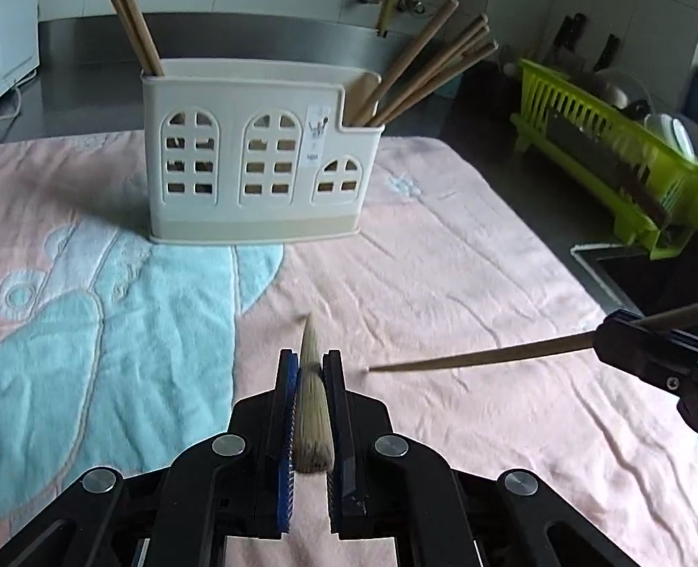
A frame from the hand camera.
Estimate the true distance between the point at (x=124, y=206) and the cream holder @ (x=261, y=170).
about 15 cm
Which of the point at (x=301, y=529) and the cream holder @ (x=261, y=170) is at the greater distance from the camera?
the cream holder @ (x=261, y=170)
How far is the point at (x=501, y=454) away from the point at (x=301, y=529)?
about 14 cm
